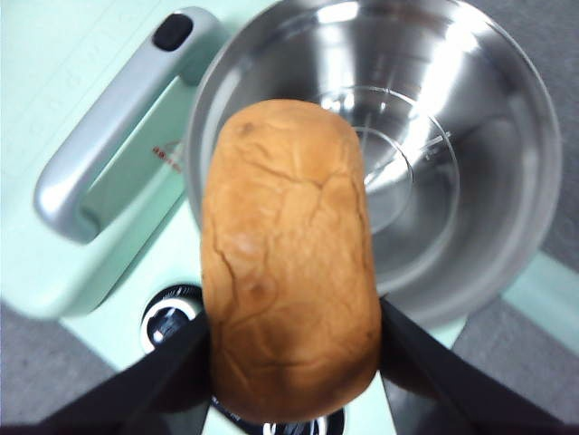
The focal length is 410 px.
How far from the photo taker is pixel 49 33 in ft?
0.856

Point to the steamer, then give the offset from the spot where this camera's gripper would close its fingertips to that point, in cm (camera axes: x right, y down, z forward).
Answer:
[425,154], offset (7.0, -6.3, 10.1)

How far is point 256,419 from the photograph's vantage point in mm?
94

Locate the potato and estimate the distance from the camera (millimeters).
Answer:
[289,263], 98 millimeters

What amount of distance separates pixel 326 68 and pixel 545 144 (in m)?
0.108

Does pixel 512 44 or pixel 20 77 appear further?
pixel 20 77

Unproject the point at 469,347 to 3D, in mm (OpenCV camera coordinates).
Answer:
(120, 91, 285)

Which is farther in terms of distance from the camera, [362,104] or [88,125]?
[362,104]

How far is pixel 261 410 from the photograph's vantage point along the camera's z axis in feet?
0.302

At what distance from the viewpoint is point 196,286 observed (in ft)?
0.803

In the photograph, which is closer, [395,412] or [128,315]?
[395,412]

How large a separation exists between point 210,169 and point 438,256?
123mm

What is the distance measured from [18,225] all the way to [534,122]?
26.8 cm

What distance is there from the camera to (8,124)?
0.248m

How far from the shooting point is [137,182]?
0.758 ft

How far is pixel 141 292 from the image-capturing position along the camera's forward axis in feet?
0.827

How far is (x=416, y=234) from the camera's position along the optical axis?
0.210 metres

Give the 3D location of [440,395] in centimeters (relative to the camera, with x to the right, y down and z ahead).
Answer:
(2.6, 3.2, 7.4)

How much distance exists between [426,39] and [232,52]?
0.298 feet
